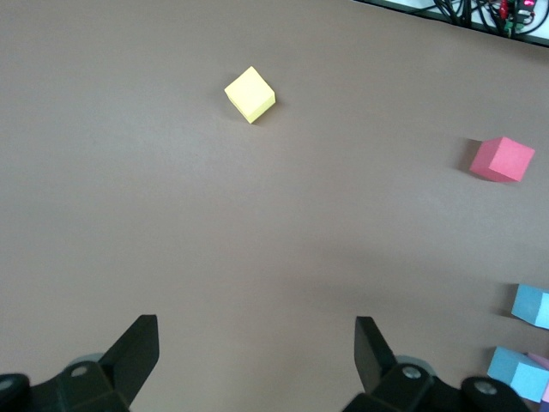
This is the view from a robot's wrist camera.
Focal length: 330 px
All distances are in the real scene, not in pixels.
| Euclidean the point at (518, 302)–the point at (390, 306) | 243 millimetres |
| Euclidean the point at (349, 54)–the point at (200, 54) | 280 millimetres |
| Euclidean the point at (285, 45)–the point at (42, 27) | 462 millimetres |
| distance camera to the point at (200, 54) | 624 millimetres |
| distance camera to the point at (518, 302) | 632 millimetres |
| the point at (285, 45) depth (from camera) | 620 millimetres |
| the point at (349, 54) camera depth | 619 millimetres |
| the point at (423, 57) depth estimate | 616 millimetres |
